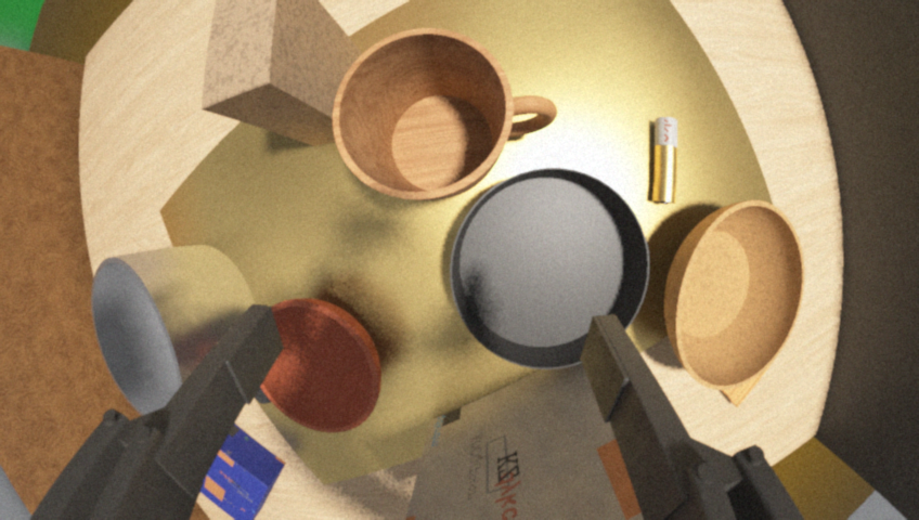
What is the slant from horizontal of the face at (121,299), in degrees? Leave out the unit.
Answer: 89
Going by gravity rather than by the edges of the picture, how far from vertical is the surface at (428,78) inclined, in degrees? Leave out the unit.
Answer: 4
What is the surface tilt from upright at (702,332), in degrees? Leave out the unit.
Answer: 88
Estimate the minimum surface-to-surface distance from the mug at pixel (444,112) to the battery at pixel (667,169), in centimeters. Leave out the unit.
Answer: 10
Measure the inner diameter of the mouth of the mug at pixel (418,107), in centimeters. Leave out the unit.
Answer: 8
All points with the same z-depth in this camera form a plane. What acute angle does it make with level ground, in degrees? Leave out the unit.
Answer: 9
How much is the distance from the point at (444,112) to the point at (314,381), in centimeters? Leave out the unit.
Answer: 24
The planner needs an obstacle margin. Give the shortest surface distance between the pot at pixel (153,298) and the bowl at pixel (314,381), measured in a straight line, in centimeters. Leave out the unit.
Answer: 2
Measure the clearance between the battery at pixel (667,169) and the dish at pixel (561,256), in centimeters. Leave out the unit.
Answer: 3
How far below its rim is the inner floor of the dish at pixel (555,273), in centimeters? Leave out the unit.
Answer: 3
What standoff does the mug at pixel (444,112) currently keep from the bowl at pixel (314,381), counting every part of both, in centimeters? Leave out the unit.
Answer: 9
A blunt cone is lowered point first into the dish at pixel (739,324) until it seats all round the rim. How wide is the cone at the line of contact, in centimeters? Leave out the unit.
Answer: 14
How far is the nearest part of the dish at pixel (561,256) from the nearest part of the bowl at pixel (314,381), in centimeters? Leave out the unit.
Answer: 6
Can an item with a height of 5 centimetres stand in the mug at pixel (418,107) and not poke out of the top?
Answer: Yes.
